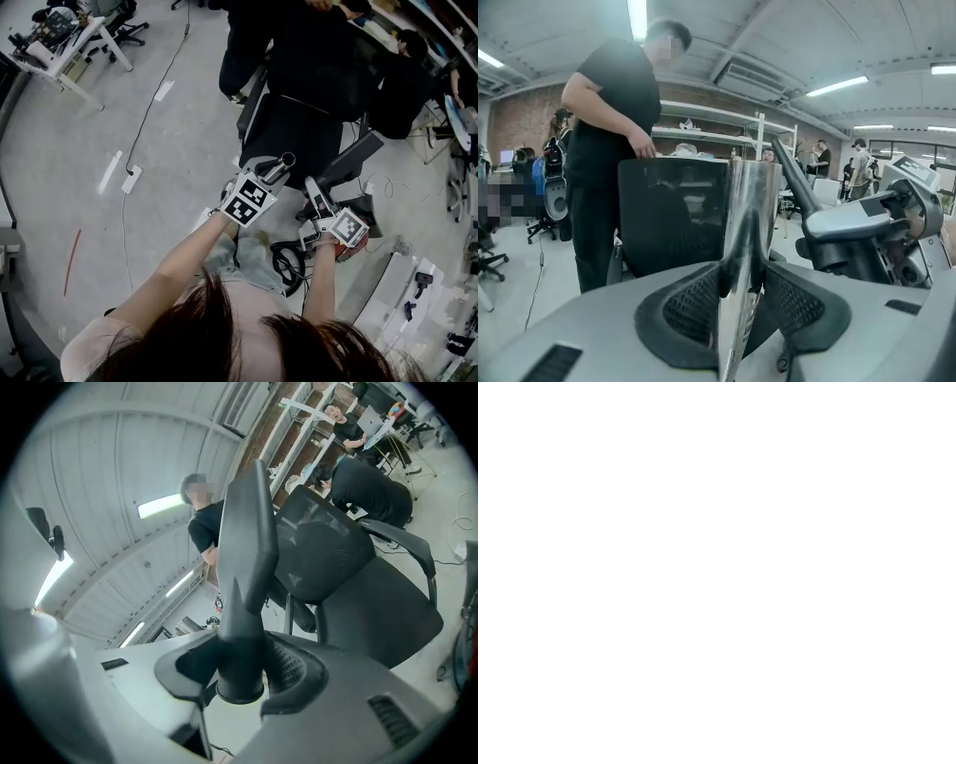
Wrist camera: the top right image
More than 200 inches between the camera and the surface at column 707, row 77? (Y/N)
N
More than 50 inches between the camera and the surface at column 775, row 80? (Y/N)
Y
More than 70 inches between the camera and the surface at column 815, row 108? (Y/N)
Y
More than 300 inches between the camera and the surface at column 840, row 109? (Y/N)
N
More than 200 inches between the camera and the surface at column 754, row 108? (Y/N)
N
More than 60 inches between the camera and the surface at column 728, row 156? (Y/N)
Y
